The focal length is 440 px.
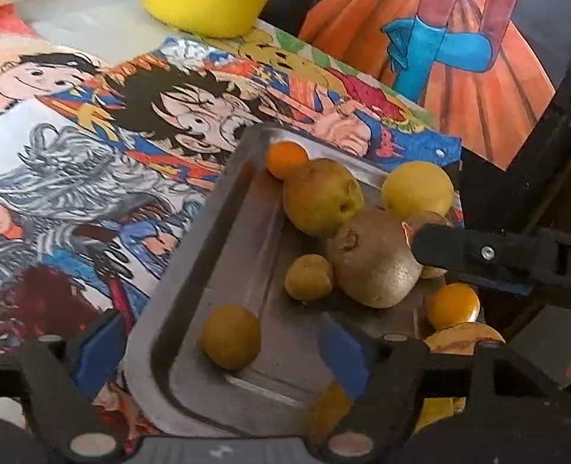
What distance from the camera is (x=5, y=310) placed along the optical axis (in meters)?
0.152

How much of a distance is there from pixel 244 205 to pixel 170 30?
356 mm

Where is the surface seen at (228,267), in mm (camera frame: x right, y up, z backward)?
(-32, -20, -247)

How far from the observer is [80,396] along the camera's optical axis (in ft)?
0.230

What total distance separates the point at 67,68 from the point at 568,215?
1003 mm

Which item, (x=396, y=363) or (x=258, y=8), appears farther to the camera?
(x=258, y=8)

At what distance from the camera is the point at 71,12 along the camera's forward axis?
1.501 ft

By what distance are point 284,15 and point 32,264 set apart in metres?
0.850

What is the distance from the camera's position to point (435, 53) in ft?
2.822

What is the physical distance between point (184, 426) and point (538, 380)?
0.402ft

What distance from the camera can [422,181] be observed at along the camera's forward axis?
33.3 cm

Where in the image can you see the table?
(77, 7)

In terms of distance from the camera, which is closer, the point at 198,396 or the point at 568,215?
the point at 198,396

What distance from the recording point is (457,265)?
6.86 inches

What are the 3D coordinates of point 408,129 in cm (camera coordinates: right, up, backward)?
(14.2, 11.4, -47.8)

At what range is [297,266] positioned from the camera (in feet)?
0.804

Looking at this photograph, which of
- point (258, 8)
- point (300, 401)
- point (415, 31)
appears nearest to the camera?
point (300, 401)

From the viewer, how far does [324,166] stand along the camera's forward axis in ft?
0.913
